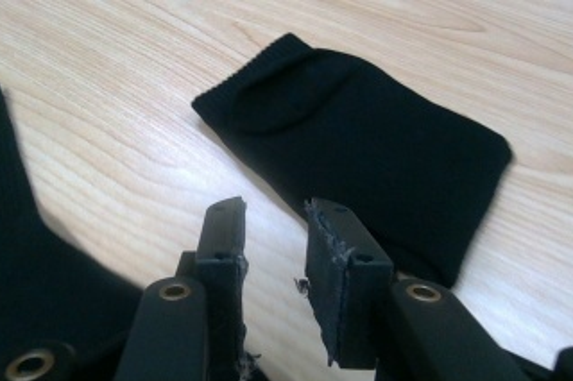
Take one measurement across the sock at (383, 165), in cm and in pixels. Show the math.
Real size ≈ 12.8 cm
Edge pixels: (227, 80), (480, 218)
Size in the image = √((480 - 227)² + (218 - 80)²) = 288 px
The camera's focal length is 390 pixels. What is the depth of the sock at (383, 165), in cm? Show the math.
Distance from the camera = focal length · real size / size in the image = 390 · 12.8 / 288 = 17.3 cm
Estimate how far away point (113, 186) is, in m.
0.19
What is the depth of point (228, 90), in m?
0.19
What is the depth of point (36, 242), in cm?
17.5
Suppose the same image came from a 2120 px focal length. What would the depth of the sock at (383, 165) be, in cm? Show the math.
Distance from the camera = focal length · real size / size in the image = 2120 · 12.8 / 288 = 94.2 cm
